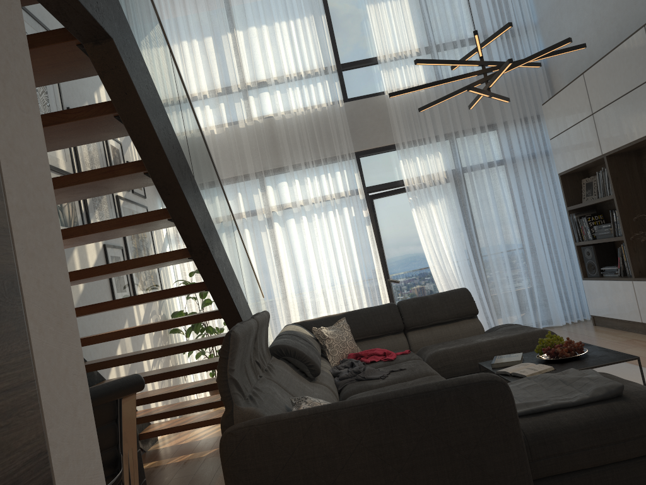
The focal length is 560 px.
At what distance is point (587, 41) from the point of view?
5.66 metres

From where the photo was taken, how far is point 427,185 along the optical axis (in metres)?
6.45

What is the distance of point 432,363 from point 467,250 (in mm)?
2669

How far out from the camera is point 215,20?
6.67m

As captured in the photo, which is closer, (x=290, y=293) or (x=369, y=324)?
(x=369, y=324)

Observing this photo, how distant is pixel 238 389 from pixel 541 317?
17.1 feet

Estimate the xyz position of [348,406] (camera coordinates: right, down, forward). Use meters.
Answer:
(0.09, 0.58, 1.98)

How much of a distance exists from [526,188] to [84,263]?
4782mm

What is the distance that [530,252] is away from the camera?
21.5 ft

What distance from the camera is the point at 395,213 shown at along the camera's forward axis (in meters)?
6.91

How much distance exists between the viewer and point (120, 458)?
3.90 feet

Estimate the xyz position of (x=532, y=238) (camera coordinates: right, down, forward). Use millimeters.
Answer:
(2433, -48, 6509)

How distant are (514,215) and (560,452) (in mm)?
4835

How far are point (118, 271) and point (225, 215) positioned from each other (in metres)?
1.05

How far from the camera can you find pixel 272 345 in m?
3.43

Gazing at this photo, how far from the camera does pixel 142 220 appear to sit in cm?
256

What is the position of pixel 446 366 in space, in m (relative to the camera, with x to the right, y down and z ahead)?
(0.88, 0.88, 3.99)

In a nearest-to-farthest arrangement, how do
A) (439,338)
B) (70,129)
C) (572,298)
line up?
(70,129), (439,338), (572,298)

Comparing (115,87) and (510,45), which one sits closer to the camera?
(115,87)

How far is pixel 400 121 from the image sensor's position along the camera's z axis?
21.3 feet

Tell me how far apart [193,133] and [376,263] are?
3626mm

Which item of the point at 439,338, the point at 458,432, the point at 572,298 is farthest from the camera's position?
the point at 572,298
